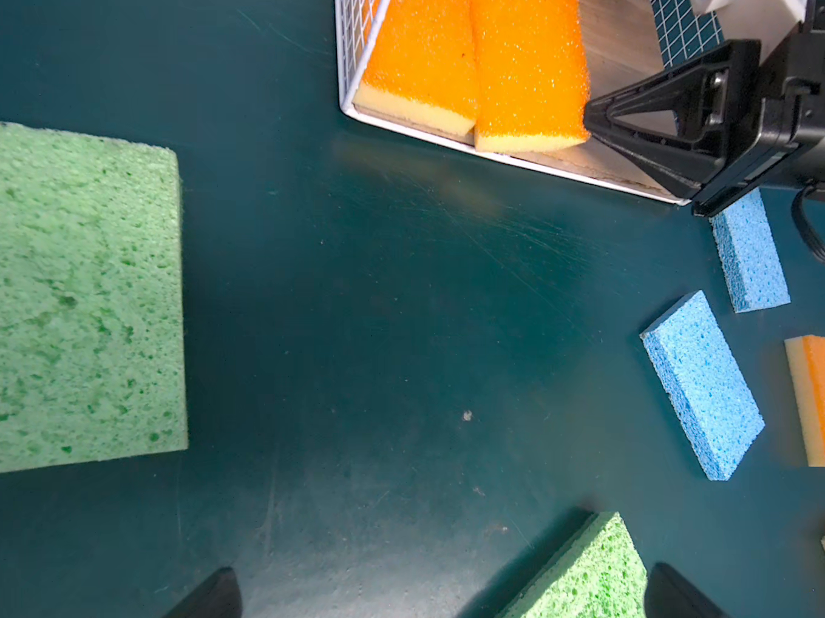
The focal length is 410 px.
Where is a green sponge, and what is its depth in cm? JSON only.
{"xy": [51, 335], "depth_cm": 13.9}
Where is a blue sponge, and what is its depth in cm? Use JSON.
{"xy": [686, 345], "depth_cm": 30.5}
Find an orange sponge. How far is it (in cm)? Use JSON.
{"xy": [524, 2], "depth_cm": 25.6}
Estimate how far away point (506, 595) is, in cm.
22.0
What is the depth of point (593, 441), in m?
0.267
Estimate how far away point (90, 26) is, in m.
0.180
